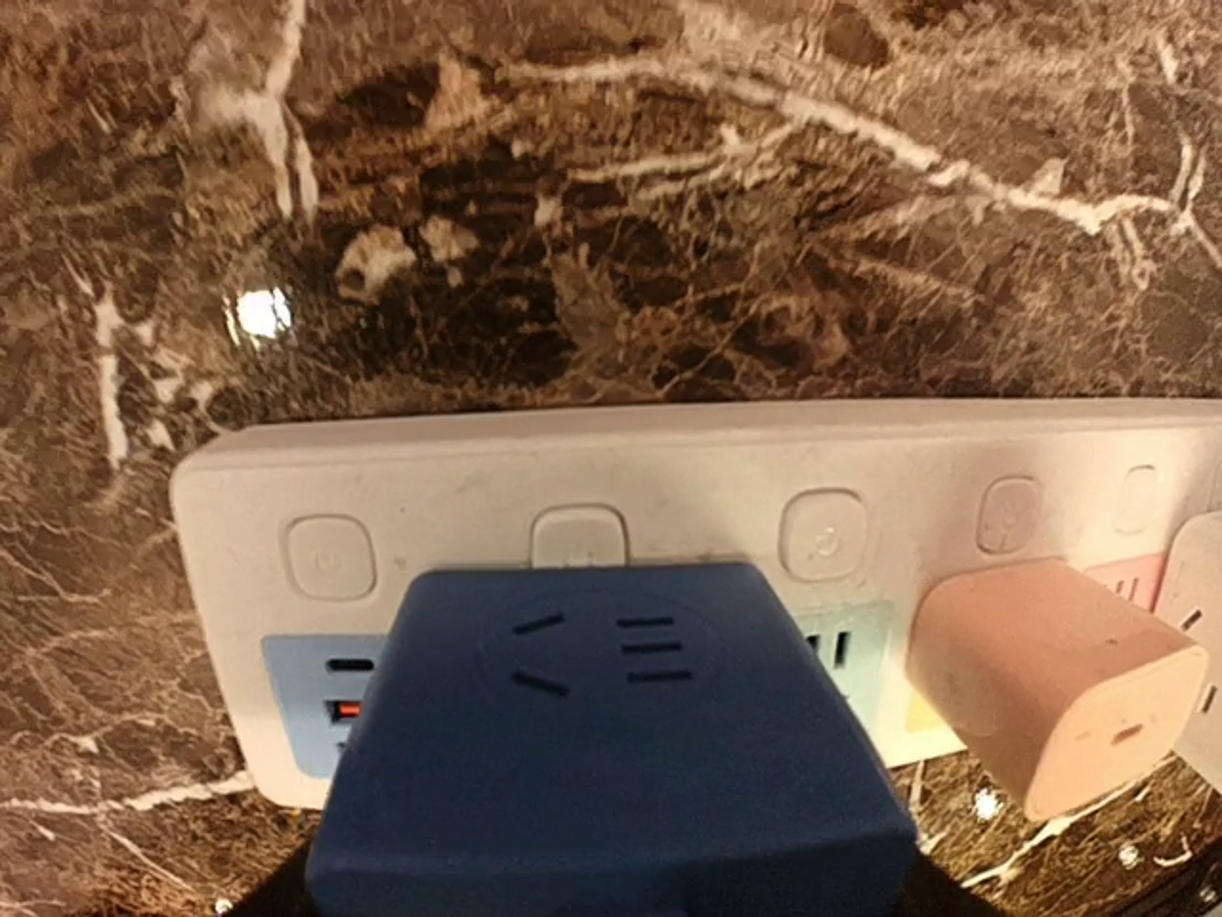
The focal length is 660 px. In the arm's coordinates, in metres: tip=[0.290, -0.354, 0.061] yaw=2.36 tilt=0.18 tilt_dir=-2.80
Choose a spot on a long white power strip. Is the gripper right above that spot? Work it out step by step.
Long white power strip: pixel (860, 501)
Spot straight below the gripper: (589, 644)
Error right in the image ≈ 0.045 m
Error up in the image ≈ 0.041 m
Image right, in the arm's axes = (cos(yaw), sin(yaw)) = (cos(2.36), sin(2.36)) = (-0.710, 0.704)
Image up, in the arm's axes = (-sin(yaw), cos(yaw)) = (-0.704, -0.710)
Move = error right × image right + error up × image up = 0.045 × (-0.710, 0.704) + 0.041 × (-0.704, -0.710) = (-0.061, 0.003) m
Goal = tip + move = (0.290, -0.354) + (-0.061, 0.003) = (0.229, -0.351) m
Length of the move = √((-0.061)² + 0.003²) = 0.061 m
Lined up (within 0.02 m)? 0.061 ≥ 0.02, so no
